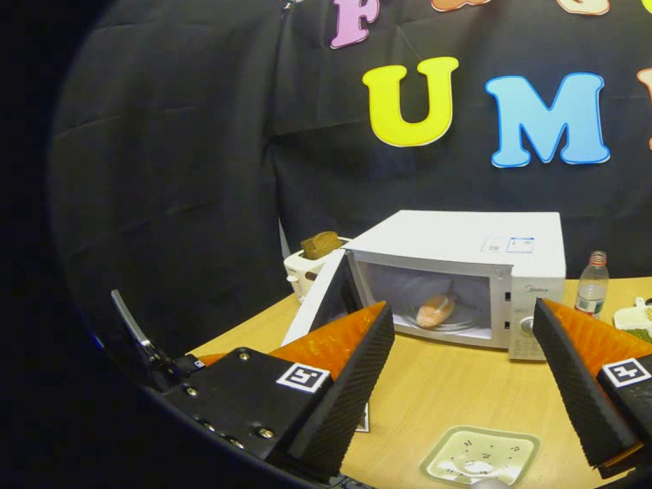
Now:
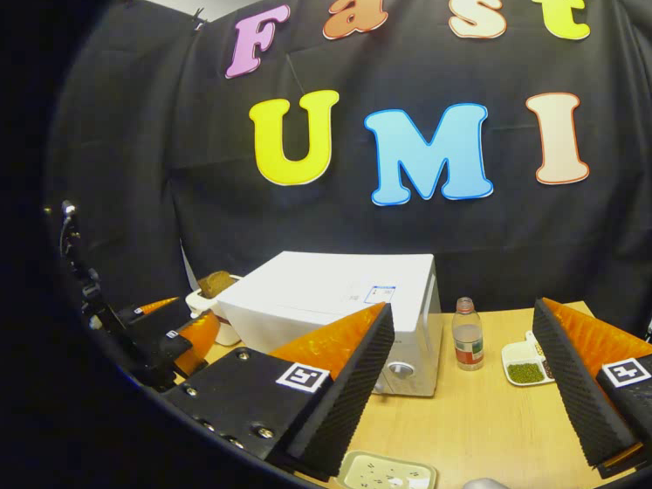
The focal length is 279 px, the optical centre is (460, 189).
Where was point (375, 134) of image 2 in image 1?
[497, 98]
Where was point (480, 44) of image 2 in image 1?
[589, 19]
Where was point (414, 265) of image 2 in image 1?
[544, 221]
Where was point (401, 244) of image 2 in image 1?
[520, 206]
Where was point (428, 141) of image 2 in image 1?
[549, 107]
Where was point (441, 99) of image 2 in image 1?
[557, 69]
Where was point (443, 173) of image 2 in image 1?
[563, 137]
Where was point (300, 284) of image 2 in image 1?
[432, 236]
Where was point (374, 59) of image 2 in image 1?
[488, 30]
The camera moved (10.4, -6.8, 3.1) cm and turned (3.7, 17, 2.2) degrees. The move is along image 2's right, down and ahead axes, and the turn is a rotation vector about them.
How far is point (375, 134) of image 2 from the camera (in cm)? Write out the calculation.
Match in image 1: (497, 98)
Lens distortion: too large to triangulate
Depth by eye: about 73.9 cm
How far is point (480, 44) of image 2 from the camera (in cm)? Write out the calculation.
Match in image 1: (589, 19)
Lens distortion: too large to triangulate
Depth by eye: about 71.9 cm
